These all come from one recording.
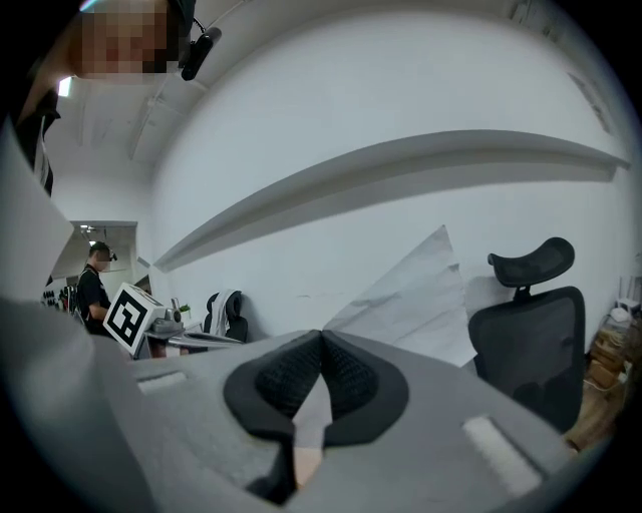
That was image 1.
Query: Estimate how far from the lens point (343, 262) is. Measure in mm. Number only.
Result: 675
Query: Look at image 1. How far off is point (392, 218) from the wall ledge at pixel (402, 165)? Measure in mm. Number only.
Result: 243
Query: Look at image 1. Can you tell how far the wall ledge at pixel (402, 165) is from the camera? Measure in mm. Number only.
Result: 553
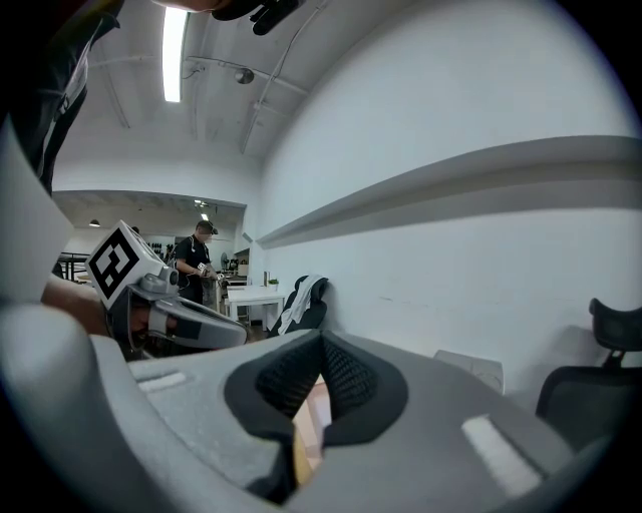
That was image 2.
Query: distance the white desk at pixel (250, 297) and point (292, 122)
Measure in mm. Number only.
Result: 2363
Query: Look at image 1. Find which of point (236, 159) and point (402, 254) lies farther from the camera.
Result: point (236, 159)
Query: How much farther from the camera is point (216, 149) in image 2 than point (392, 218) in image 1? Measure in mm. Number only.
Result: 1776
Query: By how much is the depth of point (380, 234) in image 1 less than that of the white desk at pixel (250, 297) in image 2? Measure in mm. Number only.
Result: 957
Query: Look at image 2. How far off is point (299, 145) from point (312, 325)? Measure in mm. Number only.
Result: 1660
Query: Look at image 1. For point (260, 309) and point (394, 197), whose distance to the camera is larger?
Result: point (260, 309)
